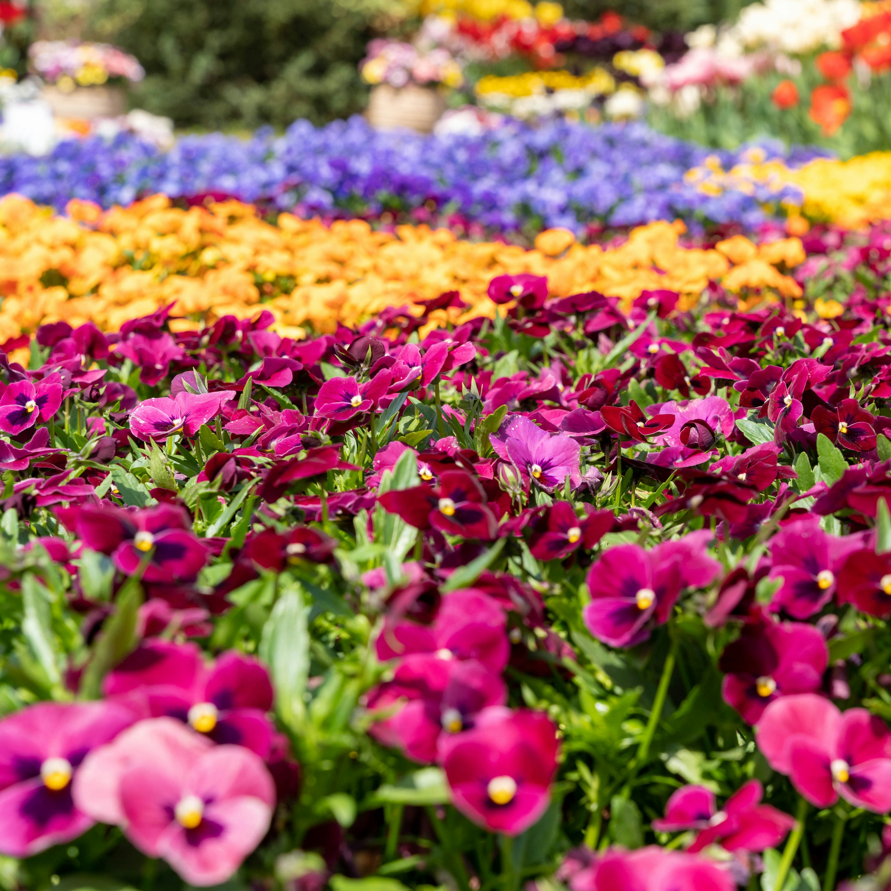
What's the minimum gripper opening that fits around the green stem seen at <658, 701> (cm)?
0.3
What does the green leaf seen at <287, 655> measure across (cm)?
1.7
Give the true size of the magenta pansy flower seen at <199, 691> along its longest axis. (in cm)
5.3
